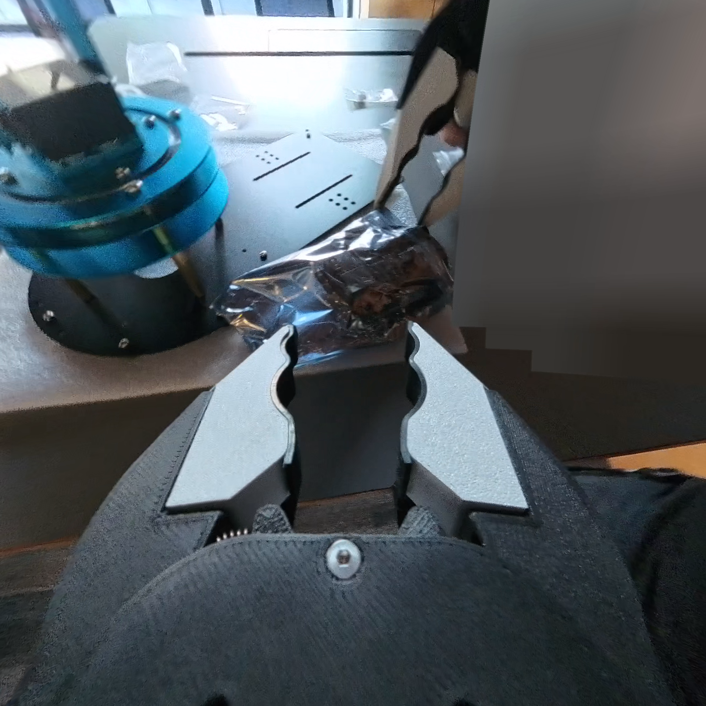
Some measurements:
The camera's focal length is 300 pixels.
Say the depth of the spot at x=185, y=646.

4.1 centimetres

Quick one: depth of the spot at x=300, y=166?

27.3 centimetres

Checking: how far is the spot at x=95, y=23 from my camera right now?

46.4 centimetres

